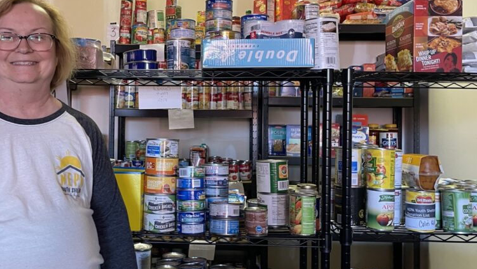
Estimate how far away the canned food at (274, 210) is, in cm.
163.9
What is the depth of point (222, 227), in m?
1.58
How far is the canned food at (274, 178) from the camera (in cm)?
164.0
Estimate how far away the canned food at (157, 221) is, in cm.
158.5
